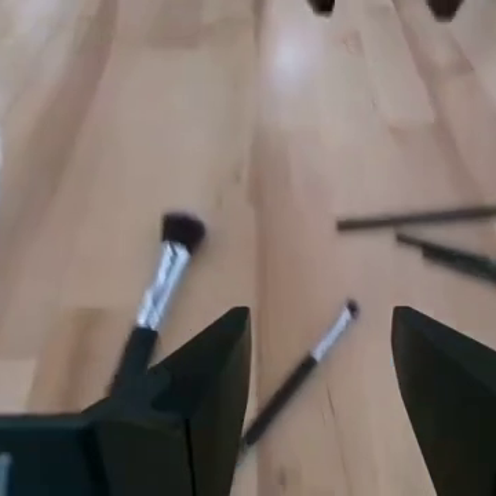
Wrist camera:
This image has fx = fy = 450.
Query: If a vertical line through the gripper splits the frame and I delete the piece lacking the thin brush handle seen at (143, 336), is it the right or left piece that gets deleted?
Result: Right.
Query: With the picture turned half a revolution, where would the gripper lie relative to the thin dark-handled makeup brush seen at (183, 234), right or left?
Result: Left.
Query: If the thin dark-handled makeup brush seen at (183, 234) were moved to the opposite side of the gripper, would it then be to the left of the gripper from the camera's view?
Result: No.
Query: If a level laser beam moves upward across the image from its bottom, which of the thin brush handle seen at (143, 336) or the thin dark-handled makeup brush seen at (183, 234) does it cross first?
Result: The thin brush handle.
